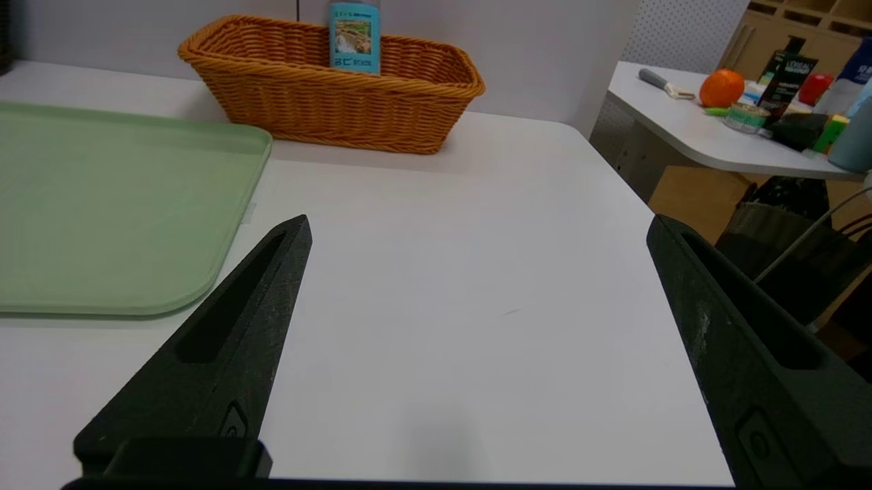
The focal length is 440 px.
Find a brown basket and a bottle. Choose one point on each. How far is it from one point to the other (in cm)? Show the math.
Brown basket: pixel (398, 96), depth ≈ 42.5 cm
Bottle: pixel (349, 39), depth ≈ 48.5 cm
Gap across the image ≈ 10.2 cm
Depth gap = 48.5 - 42.5 = 6.0 cm
Straight-line distance = sqrt(gap across the image^2 + depth gap^2) = sqrt(10.2^2 + 6.0^2) = 11.8 cm
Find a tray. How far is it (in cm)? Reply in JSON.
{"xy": [128, 186], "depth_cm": 35.5}
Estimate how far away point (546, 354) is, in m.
0.282
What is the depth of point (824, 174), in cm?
71.1
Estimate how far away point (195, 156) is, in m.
0.410
